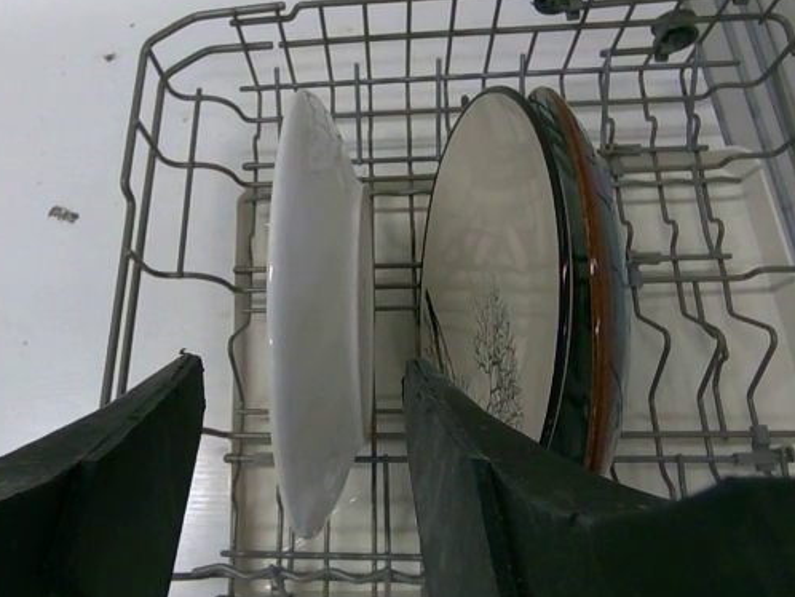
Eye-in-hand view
The left/right gap between the gripper fingers and the rack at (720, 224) measures twenty-seven centimetres right.
The distance from the fingertips to the plate at (320, 305) is eight centimetres.
Depth-wise, along the approach, the rack lies in front of the fingers by twenty-three centimetres.
